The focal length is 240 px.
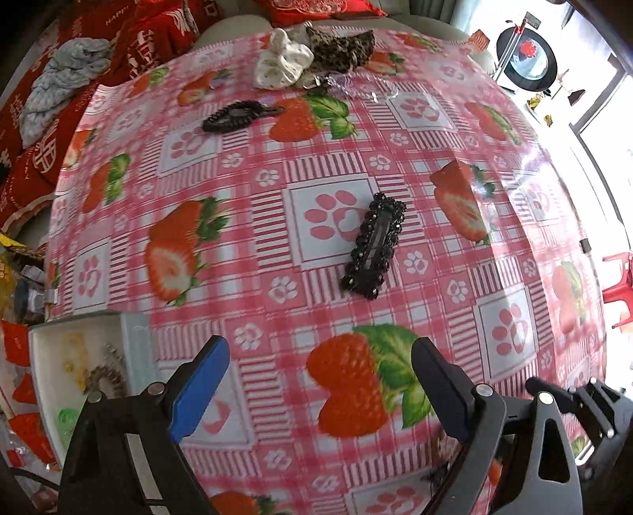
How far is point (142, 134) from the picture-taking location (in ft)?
0.695

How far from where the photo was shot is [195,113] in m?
0.214

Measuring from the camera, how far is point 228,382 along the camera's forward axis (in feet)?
0.484

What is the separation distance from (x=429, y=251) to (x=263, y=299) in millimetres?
126

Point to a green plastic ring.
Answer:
(69, 422)

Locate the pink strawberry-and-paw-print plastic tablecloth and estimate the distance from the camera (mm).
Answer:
(276, 221), 177 mm

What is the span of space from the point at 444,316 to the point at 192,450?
0.218m

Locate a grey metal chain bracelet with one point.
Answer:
(108, 378)

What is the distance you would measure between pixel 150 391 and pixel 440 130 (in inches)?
12.02

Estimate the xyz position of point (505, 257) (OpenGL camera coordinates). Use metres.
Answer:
(0.166, 0.012, -0.171)

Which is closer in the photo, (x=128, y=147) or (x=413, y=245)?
(x=413, y=245)

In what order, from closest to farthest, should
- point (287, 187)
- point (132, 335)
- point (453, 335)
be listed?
point (132, 335)
point (453, 335)
point (287, 187)

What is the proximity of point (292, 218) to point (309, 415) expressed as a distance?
0.141 m

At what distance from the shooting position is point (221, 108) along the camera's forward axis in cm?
20.0

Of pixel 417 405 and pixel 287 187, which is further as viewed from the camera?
pixel 287 187

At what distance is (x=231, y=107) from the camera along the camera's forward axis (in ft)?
0.654

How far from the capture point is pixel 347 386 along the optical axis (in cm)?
14.8

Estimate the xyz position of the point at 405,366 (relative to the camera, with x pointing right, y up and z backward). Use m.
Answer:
(0.059, -0.065, -0.151)

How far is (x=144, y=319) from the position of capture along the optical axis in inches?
5.85

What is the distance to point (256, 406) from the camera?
14.4 cm
